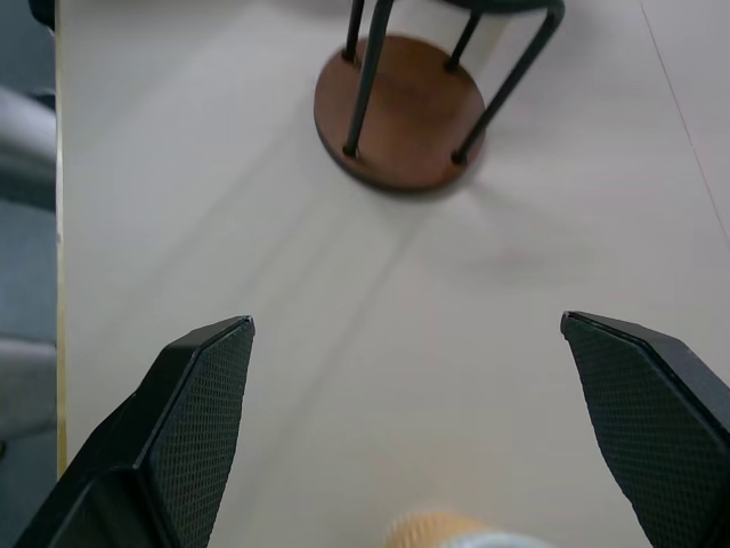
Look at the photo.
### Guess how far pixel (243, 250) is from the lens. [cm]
Around 23 cm

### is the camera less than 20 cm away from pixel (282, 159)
No

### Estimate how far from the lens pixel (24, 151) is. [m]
Around 0.38 m

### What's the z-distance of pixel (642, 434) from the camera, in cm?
Around 7 cm

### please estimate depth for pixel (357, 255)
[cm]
Around 24 cm

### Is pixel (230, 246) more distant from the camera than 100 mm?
Yes

